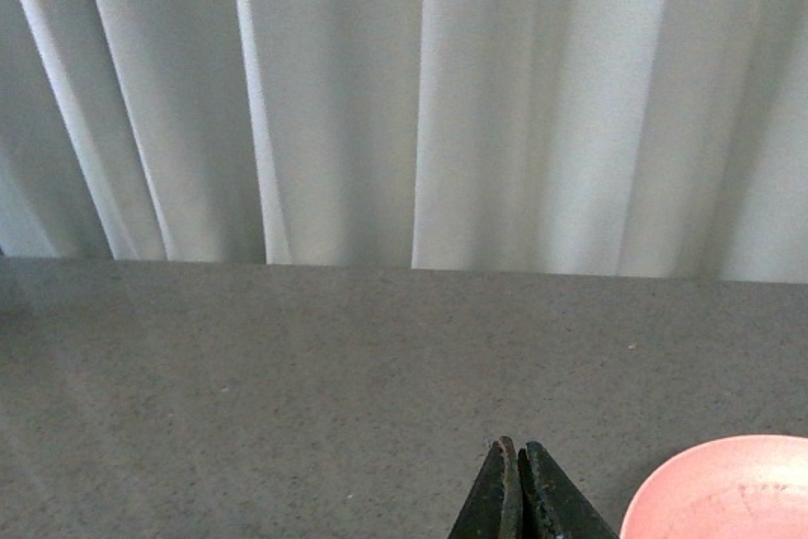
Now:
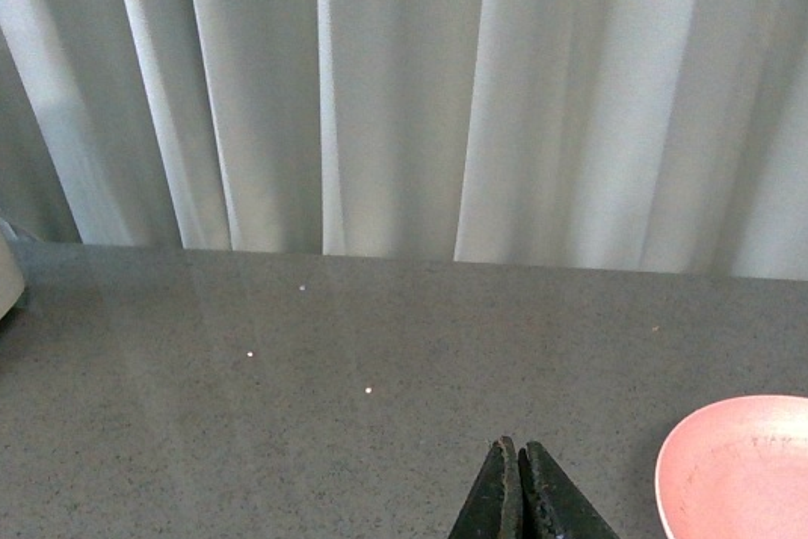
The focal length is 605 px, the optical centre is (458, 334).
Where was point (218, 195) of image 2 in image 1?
[146, 201]
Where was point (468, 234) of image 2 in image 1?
[426, 238]
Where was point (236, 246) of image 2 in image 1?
[171, 256]
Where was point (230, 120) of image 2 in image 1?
[148, 117]
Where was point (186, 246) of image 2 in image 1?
[116, 257]
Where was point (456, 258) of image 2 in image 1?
[414, 265]
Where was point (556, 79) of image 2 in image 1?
[515, 62]
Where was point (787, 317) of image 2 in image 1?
[783, 329]
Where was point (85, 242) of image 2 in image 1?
[7, 254]
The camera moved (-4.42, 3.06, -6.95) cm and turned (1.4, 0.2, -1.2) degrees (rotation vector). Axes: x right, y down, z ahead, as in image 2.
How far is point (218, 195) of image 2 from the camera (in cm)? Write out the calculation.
Same point in image 1: (146, 201)
Lens distortion: small
Corrected for the turn = (146, 201) rotated by (-1.4, -0.2, 1.2) degrees = (148, 210)
Parallax in x = 148 − 218 = -70 px
Pixels from centre = 148 − 458 = -310 px
Depth = (focal length × move right − pixels from centre × move ahead) / parallax = (605 × (-4.42) − (-310) × (-6.95)) / (-70) = (-2674.1 − 2154.5) / (-70) = -4828.6 / (-70) = 69.0 cm
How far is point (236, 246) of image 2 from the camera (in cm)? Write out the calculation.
Same point in image 1: (171, 256)
Lens distortion: small
Corrected for the turn = (171, 256) rotated by (-1.4, -0.2, 1.2) degrees = (171, 265)
Parallax in x = 171 − 236 = -65 px
Pixels from centre = 171 − 458 = -287 px
Depth = (focal length × move right − pixels from centre × move ahead) / parallax = (605 × (-4.42) − (-287) × (-6.95)) / (-65) = (-2674.1 − 1994.65) / (-65) = -4668.75 / (-65) = 71.8 cm
